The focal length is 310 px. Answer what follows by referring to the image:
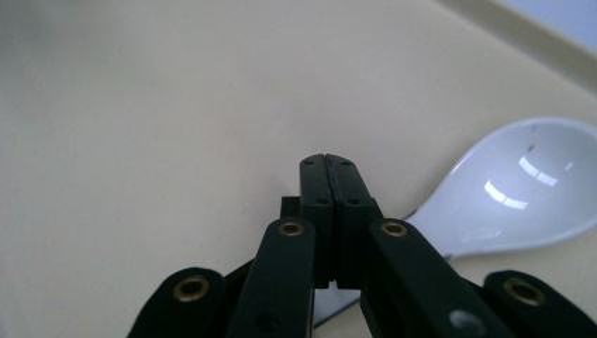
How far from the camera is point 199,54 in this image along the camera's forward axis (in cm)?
16.8

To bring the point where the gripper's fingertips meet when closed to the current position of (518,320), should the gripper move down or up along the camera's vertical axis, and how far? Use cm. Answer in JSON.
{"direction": "down", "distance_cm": 1.8}

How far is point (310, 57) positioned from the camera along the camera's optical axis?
6.46 inches

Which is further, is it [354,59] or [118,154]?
[354,59]

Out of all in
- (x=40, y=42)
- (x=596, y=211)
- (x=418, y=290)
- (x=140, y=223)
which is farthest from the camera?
(x=40, y=42)

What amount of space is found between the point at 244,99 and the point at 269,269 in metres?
0.111

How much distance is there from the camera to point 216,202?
0.129 meters

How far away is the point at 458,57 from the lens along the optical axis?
6.30 inches

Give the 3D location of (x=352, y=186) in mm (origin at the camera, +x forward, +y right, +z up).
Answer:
(87, 16, -5)

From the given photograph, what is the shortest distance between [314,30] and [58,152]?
14.4 cm

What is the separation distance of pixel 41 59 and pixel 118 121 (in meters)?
0.069

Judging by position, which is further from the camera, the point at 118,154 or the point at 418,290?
the point at 118,154

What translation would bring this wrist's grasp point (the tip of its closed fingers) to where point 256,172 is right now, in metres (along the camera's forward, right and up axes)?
(0.023, -0.027, 0.005)

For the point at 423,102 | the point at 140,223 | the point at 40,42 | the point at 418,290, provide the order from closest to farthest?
the point at 418,290, the point at 140,223, the point at 423,102, the point at 40,42

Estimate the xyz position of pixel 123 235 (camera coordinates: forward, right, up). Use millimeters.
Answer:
(124, -71, -27)

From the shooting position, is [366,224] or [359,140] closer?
[366,224]

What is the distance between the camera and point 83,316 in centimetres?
11.1

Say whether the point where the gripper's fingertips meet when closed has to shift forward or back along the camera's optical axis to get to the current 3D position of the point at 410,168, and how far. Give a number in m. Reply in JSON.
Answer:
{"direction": "forward", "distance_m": 0.021}

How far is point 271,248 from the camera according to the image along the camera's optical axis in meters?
0.064

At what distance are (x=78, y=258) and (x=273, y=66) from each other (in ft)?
0.405

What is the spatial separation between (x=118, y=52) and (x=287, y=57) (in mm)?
95

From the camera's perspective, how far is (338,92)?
0.502ft

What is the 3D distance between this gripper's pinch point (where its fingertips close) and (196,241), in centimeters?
5.5

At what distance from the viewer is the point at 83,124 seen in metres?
0.149

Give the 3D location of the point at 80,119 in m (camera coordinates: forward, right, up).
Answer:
(0.151, -0.108, 0.025)

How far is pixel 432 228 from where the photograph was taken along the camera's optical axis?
0.336ft

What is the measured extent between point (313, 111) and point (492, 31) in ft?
0.351
